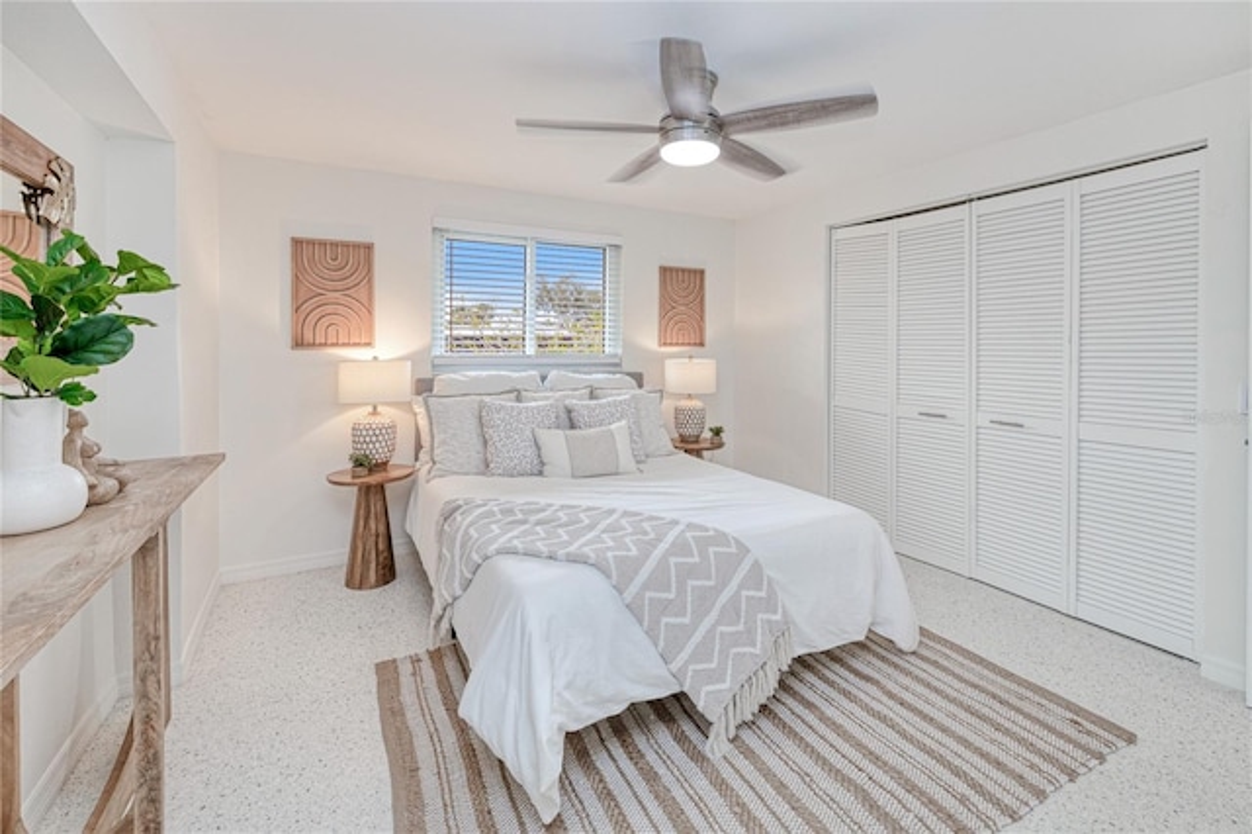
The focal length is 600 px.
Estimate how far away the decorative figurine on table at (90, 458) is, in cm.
135.8
